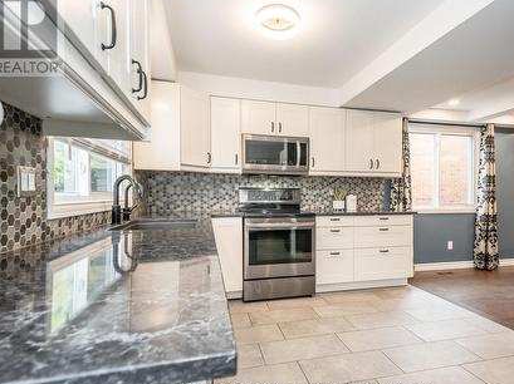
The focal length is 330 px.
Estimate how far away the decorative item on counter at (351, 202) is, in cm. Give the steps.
Edges: (351, 194), (351, 212)
Real size ≈ 23.5 cm
Size in the image = 212 − 194 = 18 px
Distance = focal length × real size / size in the image = 330 × 23.5 / 18 = 430.8 cm
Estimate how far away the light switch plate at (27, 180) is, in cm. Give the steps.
Edges: (26, 166), (26, 195)
Real size ≈ 11.3 cm
Size in the image = 195 − 166 = 29 px
Distance = focal length × real size / size in the image = 330 × 11.3 / 29 = 128.6 cm
